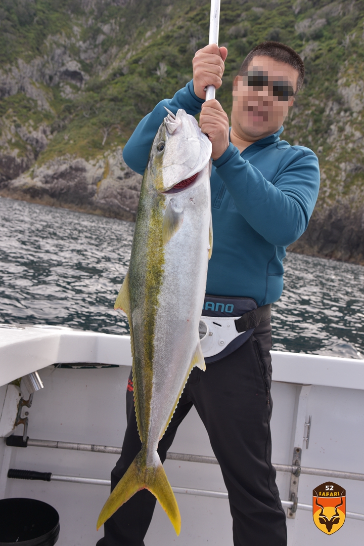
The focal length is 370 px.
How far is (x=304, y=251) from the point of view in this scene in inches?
2135

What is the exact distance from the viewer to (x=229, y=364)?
70.5 inches

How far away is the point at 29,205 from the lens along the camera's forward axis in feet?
170

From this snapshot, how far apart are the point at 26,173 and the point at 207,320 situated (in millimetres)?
71388

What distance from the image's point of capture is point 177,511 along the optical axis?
157 centimetres

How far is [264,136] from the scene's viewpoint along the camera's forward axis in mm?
2094

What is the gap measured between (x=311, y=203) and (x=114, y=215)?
6140 cm

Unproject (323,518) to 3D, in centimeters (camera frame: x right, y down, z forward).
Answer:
(99, 172, 257)

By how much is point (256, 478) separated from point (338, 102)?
278 ft

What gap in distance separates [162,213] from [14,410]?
171 cm

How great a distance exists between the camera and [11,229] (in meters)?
22.7

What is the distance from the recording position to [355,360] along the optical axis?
2.57 m

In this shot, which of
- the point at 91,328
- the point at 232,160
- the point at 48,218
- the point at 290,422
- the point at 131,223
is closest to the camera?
the point at 232,160

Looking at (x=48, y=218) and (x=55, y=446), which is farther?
(x=48, y=218)

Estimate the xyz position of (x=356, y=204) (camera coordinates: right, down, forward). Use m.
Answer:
(27.02, -10.64, 56.78)

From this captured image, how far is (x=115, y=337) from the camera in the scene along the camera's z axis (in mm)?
2555

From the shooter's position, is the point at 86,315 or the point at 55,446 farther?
the point at 86,315

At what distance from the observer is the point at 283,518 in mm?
1731

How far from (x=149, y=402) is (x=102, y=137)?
81007 mm

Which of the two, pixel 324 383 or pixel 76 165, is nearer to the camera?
pixel 324 383

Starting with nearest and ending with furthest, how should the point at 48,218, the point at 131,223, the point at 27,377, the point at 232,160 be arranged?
the point at 232,160 → the point at 27,377 → the point at 48,218 → the point at 131,223

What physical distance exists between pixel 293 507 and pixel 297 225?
2.07 metres

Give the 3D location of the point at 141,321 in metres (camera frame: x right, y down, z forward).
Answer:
(-0.18, 0.21, 1.62)
